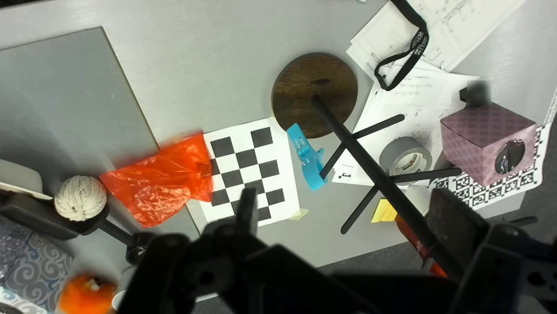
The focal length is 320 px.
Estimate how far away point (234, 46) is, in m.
0.536
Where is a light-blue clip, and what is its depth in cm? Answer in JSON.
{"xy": [311, 164], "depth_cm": 48.0}
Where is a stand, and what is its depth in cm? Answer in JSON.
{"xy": [370, 161], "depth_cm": 41.2}
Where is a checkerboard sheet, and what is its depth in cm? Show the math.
Location: (247, 170)
Edges: (211, 181), (292, 166)
Apparent span = sqrt((292 - 211)**2 + (181 - 166)**2) = 82 px
Actual span ~ 17.8 cm
Distance = focal length * actual span / apparent span = 320 * 17.8 / 82 = 69.5 cm
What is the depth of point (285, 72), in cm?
56.3
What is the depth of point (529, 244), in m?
0.113
